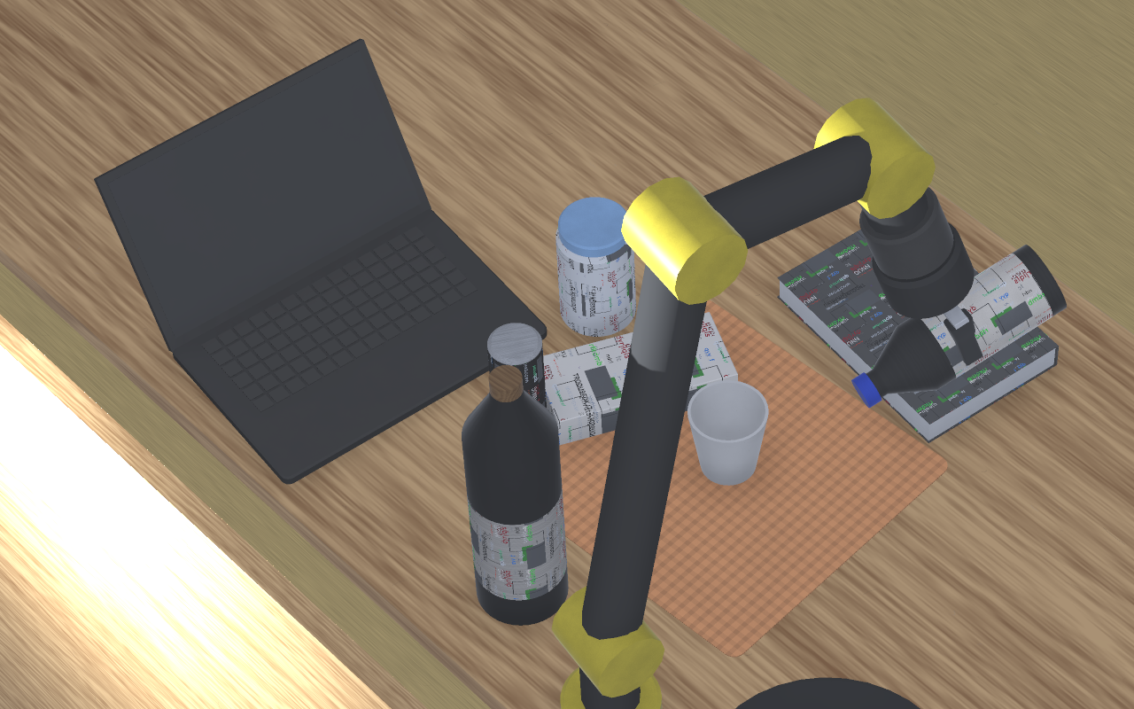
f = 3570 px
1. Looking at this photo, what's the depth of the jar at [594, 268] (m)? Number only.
3.52
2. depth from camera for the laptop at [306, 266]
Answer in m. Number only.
3.65
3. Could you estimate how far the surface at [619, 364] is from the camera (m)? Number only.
3.53
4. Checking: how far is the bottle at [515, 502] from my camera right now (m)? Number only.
3.23
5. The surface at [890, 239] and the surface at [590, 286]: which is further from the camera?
surface at [590, 286]
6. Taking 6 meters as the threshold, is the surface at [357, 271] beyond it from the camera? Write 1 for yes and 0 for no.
0
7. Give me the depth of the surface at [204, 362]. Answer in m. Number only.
3.59
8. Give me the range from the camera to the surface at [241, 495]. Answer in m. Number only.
4.37
